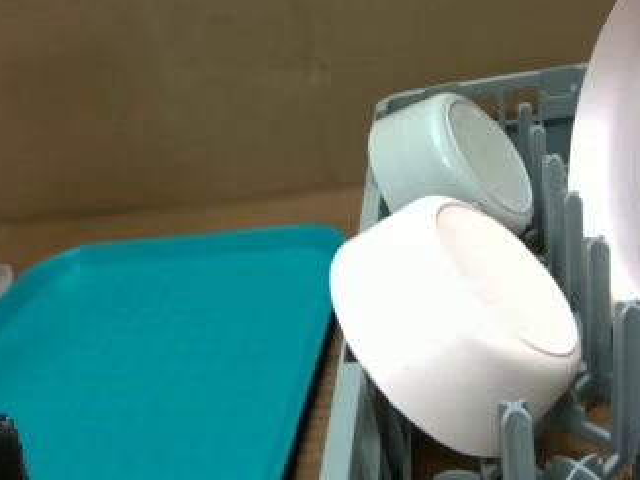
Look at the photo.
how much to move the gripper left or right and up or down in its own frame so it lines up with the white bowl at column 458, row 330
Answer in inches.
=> 1.9 inches right, then 2.4 inches down
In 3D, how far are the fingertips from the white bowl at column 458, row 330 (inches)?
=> approx 5.7 inches
